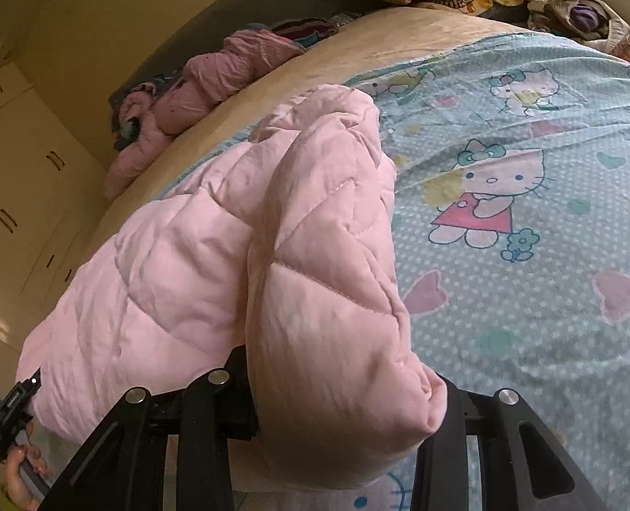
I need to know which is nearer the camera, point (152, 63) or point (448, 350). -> point (448, 350)
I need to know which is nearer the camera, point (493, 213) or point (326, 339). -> point (326, 339)
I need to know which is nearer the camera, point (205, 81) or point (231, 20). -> point (205, 81)
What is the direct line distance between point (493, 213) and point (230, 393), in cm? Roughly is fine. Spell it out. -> seventeen centimetres
